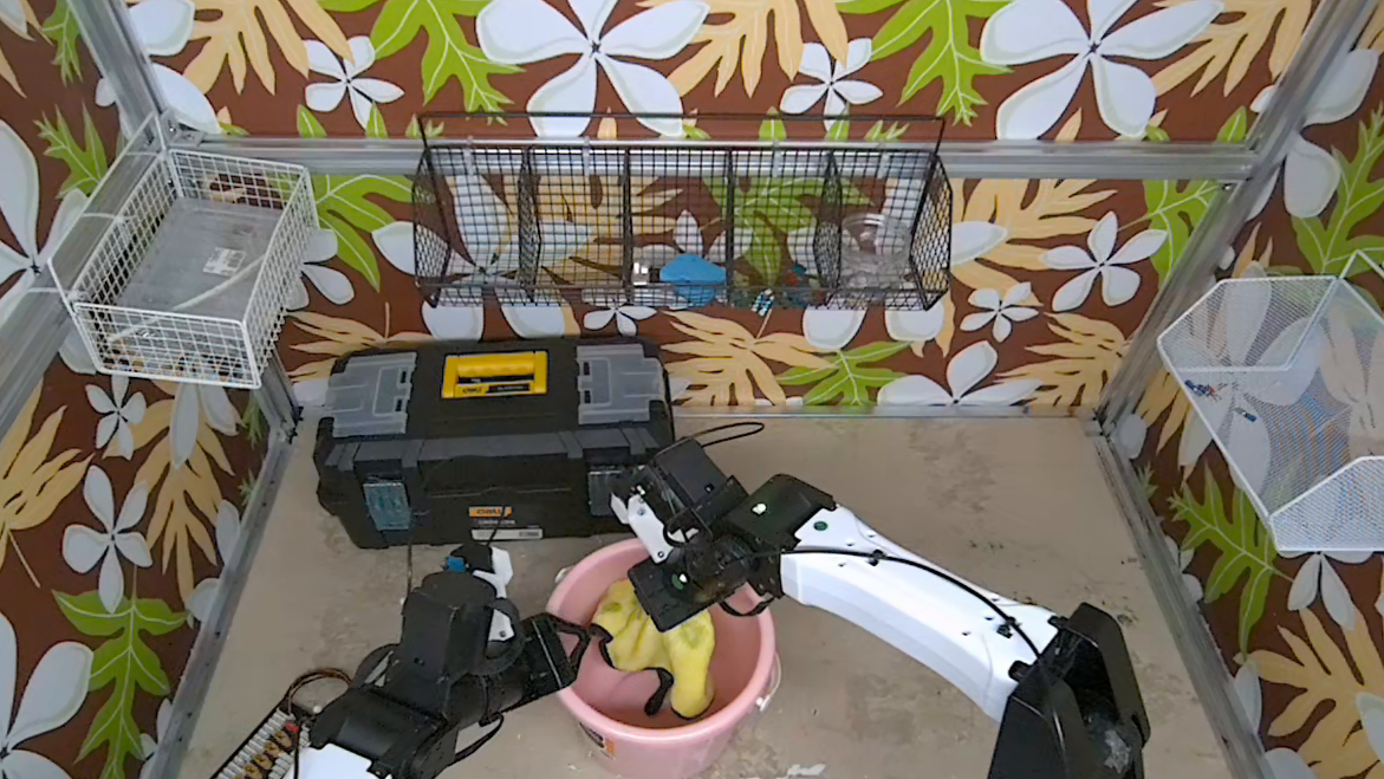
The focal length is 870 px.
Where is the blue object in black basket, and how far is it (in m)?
(696, 277), 0.963 m
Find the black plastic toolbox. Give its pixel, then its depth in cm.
(474, 436), 96.6 cm
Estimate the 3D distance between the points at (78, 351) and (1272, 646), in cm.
125.3
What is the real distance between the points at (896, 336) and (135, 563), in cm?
96.4
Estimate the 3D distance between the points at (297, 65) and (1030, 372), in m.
0.999
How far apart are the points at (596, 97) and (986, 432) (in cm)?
70.2
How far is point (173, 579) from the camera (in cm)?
100.4
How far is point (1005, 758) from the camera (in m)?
0.525
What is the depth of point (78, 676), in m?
0.830
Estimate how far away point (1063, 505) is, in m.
1.136
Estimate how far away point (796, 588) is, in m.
0.617
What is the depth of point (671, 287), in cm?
94.3
